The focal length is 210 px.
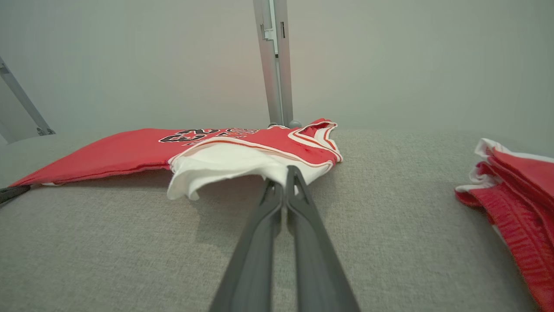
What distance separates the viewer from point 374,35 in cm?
49.5

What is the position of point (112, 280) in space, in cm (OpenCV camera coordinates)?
(-13.1, 9.9, 16.5)

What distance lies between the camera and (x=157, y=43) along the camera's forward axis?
1.937 feet

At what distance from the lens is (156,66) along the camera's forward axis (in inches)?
24.79

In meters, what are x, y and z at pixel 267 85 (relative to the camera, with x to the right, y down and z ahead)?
(-0.027, -0.200, 0.612)

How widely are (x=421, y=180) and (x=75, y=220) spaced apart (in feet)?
1.229

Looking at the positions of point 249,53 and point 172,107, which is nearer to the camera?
point 249,53

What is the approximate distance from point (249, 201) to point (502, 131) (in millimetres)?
728

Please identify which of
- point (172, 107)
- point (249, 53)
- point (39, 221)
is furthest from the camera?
point (172, 107)

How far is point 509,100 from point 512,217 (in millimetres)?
584

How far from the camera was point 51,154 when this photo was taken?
0.368m

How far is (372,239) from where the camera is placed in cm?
17.8

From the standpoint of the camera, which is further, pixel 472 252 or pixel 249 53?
pixel 249 53

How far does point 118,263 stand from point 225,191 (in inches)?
4.33

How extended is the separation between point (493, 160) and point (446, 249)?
82 mm

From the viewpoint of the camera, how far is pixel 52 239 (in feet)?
0.668

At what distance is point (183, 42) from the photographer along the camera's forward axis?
1.890ft

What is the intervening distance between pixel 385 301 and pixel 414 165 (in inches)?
6.61

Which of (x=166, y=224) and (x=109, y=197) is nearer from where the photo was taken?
(x=166, y=224)

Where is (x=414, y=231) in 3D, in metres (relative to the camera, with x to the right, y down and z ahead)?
(0.117, 0.064, 0.181)

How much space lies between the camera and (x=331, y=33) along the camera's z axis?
0.511 m

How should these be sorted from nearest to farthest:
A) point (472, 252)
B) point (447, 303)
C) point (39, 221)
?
point (447, 303)
point (472, 252)
point (39, 221)

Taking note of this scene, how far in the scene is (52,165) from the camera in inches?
11.78
